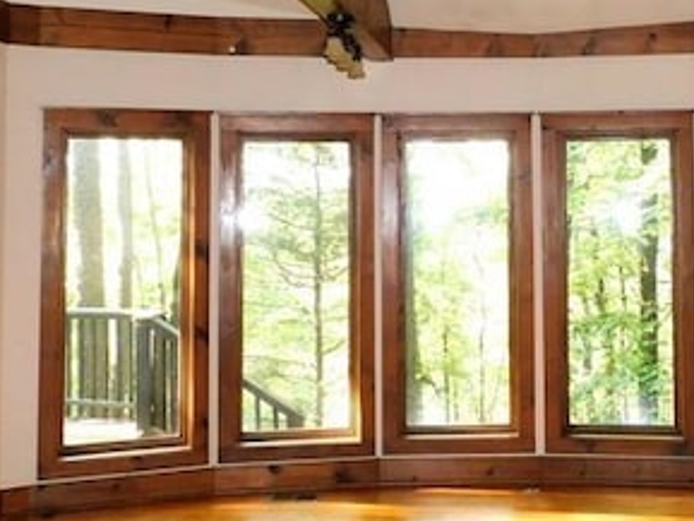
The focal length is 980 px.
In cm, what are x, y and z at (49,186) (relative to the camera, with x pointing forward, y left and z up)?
(559, 161, 43)

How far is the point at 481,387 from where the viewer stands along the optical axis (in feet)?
19.7

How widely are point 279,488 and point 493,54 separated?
2834 millimetres

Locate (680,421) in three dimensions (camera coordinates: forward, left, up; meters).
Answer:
(5.68, -1.96, -0.94)

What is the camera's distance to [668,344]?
18.7ft

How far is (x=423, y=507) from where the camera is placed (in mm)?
5453

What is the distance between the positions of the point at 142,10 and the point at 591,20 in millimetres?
2604

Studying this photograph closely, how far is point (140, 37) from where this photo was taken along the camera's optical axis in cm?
561

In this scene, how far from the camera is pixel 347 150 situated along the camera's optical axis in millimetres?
5896

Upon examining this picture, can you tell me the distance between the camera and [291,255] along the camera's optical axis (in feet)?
19.4

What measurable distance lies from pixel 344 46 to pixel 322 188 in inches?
48.8

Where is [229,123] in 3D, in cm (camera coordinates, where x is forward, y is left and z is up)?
(575, 67, 80)

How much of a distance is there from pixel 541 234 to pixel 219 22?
7.44ft

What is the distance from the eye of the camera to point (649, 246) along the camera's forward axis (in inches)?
225

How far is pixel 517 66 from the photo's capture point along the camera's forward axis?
577 cm

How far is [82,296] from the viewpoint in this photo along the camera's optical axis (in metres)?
5.73

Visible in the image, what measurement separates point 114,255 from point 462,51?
2.33 m

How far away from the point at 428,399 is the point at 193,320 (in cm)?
147
